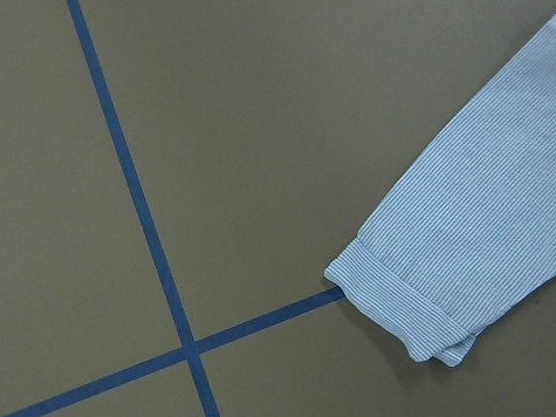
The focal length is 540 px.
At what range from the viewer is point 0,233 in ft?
1.406

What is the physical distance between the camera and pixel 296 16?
472 mm

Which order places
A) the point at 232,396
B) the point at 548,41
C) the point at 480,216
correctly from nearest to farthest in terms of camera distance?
the point at 232,396 < the point at 480,216 < the point at 548,41

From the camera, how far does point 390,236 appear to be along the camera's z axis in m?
0.422

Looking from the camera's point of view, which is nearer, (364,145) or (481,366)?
(481,366)

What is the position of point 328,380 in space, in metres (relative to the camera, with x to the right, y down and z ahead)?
(0.037, 0.126, 0.400)

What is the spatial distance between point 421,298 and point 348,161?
0.121 m

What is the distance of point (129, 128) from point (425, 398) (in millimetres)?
313

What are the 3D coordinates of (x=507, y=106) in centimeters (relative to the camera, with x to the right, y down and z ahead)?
(18.7, -8.4, 44.9)

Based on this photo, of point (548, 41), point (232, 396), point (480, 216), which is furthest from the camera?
point (548, 41)

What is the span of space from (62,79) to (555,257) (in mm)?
421

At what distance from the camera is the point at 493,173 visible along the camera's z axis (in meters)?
0.435

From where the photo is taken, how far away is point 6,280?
1.376ft

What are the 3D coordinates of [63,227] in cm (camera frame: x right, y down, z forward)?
(-17.0, 1.5, 42.9)

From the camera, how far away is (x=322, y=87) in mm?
456

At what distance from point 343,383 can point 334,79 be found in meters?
0.244

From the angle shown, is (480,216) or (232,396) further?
(480,216)

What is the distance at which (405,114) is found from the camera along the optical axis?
1.475 feet

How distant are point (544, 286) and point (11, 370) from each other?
40.8 centimetres

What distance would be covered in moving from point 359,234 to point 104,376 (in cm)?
22.0

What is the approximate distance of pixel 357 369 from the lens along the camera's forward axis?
40.1 cm

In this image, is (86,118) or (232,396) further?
(86,118)

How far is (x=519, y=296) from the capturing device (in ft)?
1.334
